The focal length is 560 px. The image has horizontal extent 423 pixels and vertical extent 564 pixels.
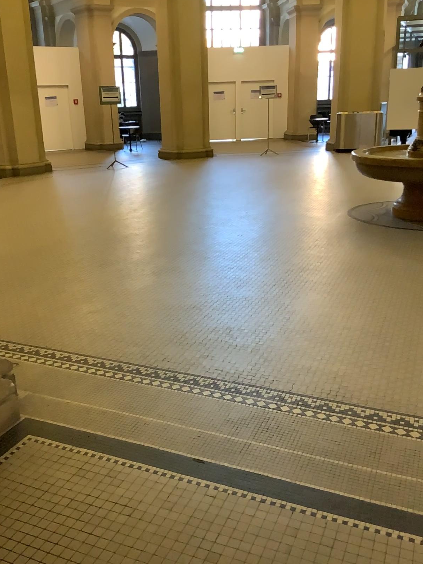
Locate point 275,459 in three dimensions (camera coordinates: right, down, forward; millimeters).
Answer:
(283, 786, 2496)

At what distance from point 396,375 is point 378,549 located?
1.35m

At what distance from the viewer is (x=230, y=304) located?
4319 millimetres

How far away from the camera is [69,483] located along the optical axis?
7.72 ft

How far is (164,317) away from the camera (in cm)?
411

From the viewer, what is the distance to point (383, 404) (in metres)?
2.90

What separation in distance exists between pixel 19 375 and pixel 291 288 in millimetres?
2278

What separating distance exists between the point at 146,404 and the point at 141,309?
137cm

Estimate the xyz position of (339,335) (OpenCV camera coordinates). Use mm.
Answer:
(843, 357, 3737)

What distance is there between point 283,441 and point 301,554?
0.69 meters

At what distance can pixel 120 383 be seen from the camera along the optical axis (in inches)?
126

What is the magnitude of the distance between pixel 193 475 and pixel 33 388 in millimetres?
1213

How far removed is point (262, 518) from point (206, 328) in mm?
1869

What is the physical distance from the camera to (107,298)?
14.7 feet

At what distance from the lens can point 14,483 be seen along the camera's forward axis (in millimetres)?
2359

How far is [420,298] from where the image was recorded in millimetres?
4307

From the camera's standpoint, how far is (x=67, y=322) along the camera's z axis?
4.05 metres

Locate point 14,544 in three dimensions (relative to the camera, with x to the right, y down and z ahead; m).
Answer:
(-0.72, 0.95, 2.04)
